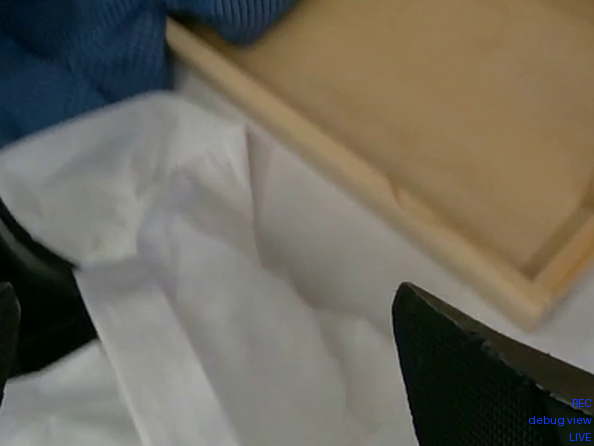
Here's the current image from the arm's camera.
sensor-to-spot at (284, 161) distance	529 mm
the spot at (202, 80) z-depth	576 mm
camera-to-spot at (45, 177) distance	548 mm
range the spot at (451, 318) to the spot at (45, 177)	499 mm
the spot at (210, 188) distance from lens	528 mm
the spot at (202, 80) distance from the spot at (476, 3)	245 mm
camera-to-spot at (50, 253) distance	326 mm
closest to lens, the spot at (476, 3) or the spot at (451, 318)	The spot at (451, 318)
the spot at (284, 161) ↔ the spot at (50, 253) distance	247 mm
